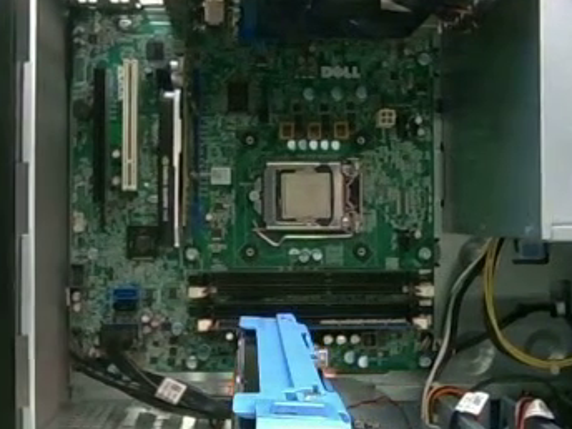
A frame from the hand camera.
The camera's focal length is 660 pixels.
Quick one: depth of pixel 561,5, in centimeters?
31.4 centimeters from the camera.
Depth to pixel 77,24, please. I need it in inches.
It's about 17.1 inches away.
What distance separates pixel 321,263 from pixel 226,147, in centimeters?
It's about 10.1 centimeters.
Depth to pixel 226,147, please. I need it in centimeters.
I'd estimate 44.2 centimeters.
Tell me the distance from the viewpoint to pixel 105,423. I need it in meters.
Depth: 0.387 meters.
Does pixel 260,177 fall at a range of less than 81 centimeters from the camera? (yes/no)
Yes
